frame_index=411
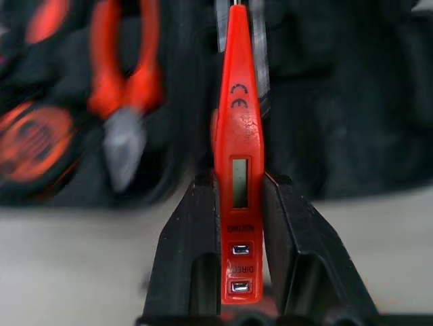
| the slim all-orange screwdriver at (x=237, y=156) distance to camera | 9.0 centimeters |
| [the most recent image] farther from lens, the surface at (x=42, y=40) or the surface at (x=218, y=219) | the surface at (x=42, y=40) |
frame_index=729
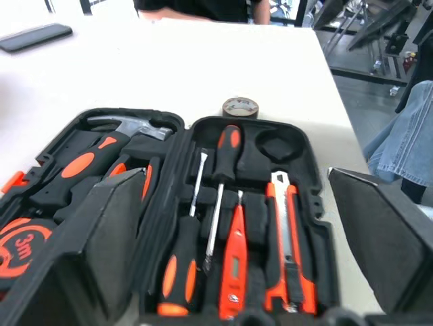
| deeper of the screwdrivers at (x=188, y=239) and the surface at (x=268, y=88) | the surface at (x=268, y=88) |
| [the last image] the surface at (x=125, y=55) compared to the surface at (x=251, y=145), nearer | the surface at (x=251, y=145) |
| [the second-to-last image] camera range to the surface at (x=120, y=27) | 18.8 centimeters |
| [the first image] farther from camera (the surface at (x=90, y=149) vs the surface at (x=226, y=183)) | the surface at (x=90, y=149) |
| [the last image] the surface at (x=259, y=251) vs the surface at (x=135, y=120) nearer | the surface at (x=259, y=251) |
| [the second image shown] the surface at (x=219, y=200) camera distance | 25.3 centimeters |
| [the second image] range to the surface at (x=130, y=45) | 58.1 centimeters |
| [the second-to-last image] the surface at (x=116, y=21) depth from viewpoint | 18.7 centimeters |
